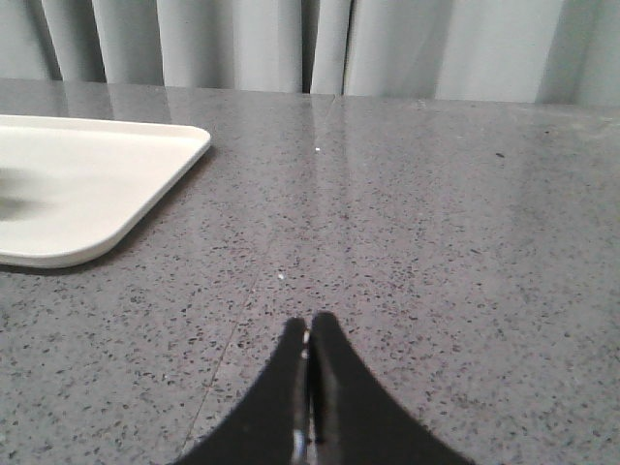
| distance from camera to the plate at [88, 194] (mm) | 343 |
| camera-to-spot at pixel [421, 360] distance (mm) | 208 |
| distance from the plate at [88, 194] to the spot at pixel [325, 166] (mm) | 183 |
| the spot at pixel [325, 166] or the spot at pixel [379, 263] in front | spot at pixel [379, 263] |
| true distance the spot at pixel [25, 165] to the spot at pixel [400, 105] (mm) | 390 |
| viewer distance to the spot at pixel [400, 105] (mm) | 563 |
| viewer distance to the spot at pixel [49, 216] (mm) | 314 |
